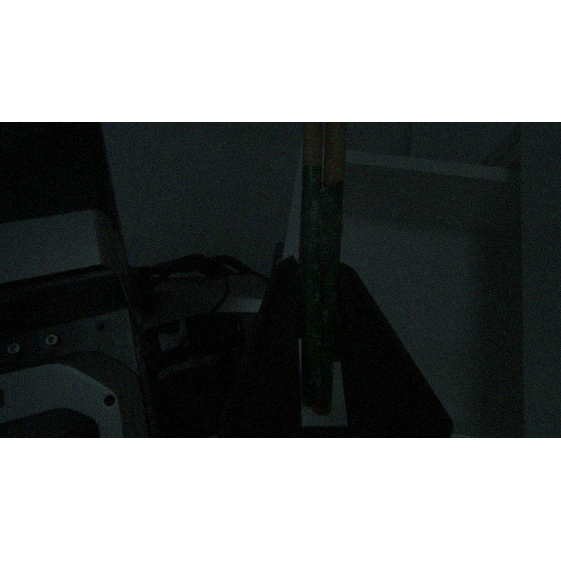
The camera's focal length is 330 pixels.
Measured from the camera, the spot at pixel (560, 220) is 27 cm away.
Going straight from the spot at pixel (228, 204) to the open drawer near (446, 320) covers 67 cm.
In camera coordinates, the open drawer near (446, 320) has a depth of 47 cm.
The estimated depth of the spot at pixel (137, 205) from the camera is 99 cm.
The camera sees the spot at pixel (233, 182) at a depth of 96 cm.
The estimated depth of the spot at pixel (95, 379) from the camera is 24 cm.
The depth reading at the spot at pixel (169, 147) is 102 cm.
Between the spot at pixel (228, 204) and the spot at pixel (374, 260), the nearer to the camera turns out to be the spot at pixel (374, 260).
